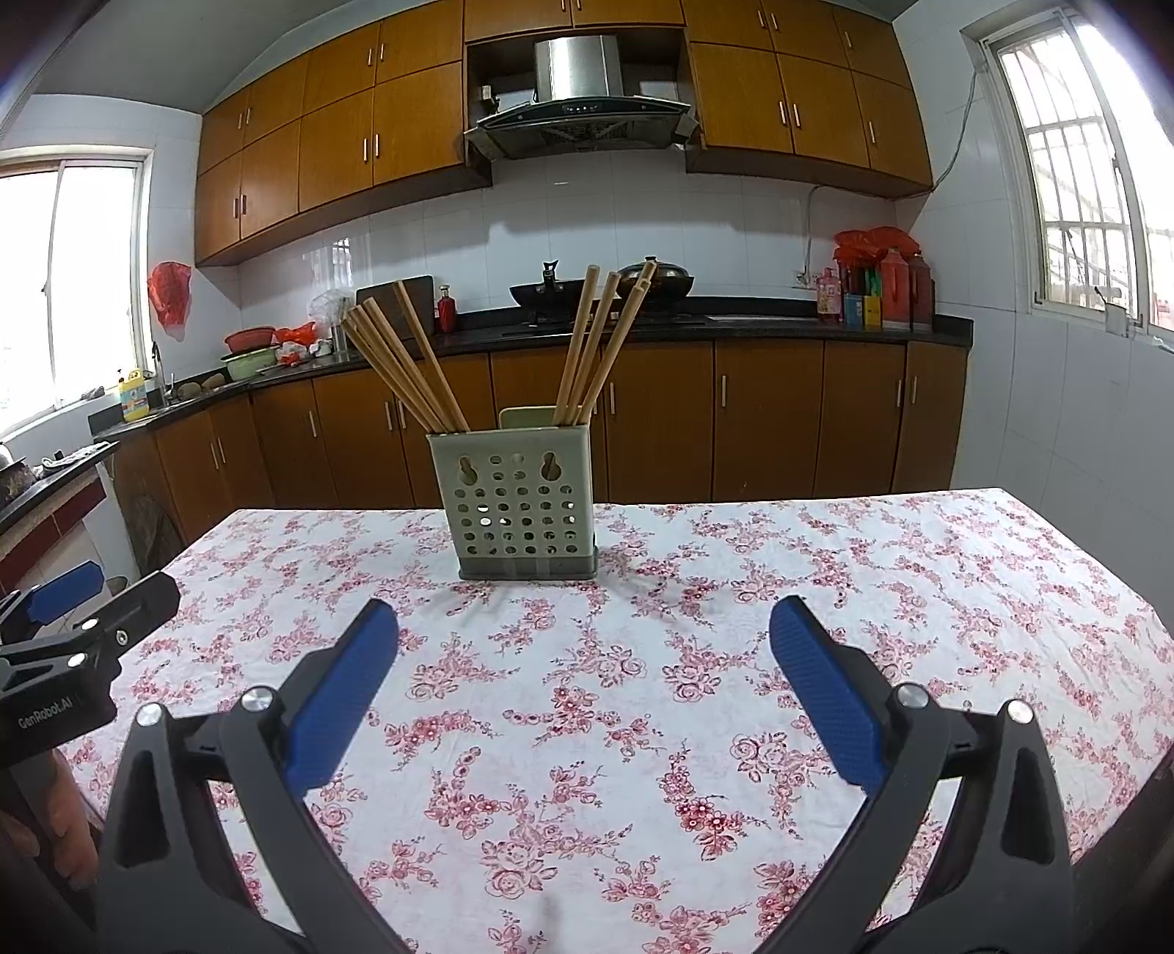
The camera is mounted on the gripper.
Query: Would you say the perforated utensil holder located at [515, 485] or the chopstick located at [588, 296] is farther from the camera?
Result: The perforated utensil holder, it's more distant.
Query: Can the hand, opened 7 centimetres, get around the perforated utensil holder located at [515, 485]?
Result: no
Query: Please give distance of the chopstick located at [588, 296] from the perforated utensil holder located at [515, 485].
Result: approx 16.5 centimetres
